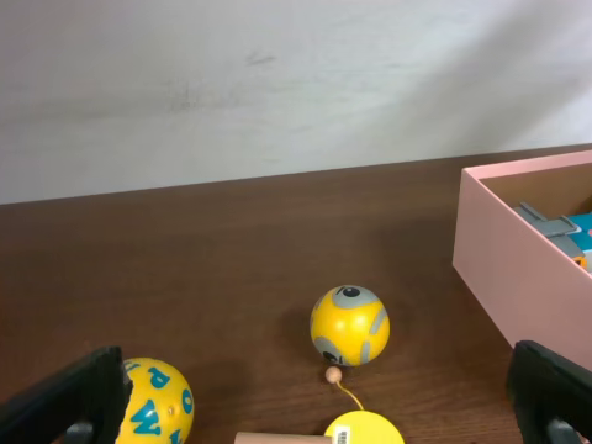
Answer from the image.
distance camera the box wall located at (x=543, y=290)
Use cm.
23.9

the depth at the point at (x=416, y=411) (cm)?
25.8

Find which of the ball located at (x=348, y=326) and the point at (x=147, y=102) lies farther from the camera.
point at (x=147, y=102)

is the camera less than 20 cm away from the point at (x=56, y=255)
(yes/no)
No.

Tell me the distance from the viewpoint to the point at (x=85, y=349). Use cm.
35.1

Could you check if the point at (x=183, y=180) is closer to the camera than 38 cm? (yes/no)
No.

How much distance separates the camera from the point at (x=308, y=162) (cm)?
61.8

camera to the point at (x=255, y=300) distance pls
Use cm.
37.9

